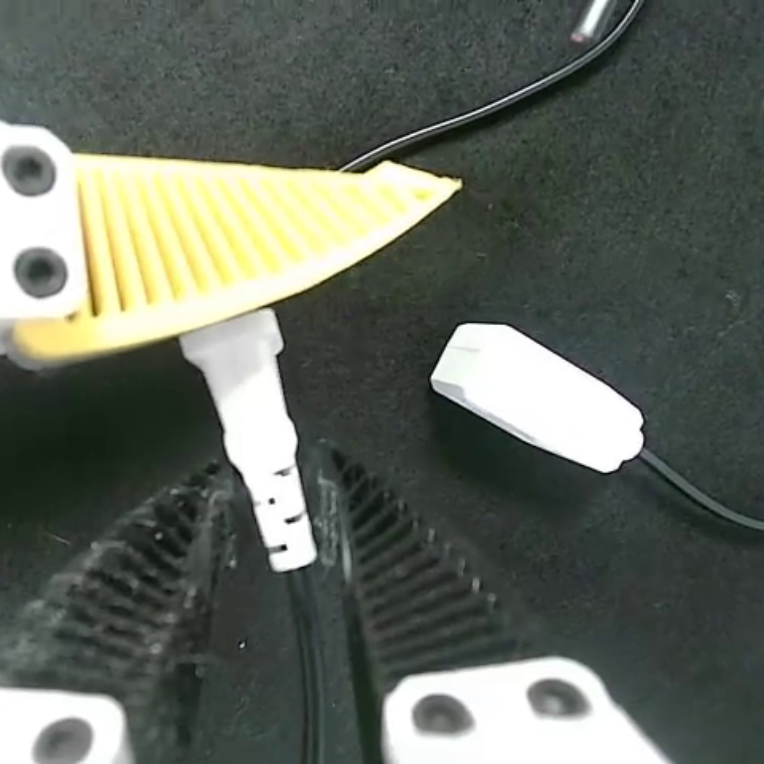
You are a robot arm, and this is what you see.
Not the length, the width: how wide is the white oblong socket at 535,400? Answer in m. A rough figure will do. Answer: Probably around 0.02 metres.
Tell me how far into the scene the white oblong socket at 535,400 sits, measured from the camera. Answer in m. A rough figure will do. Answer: Around 0.18 metres.
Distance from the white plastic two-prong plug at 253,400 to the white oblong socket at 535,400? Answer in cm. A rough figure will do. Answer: Looks like 9 centimetres.
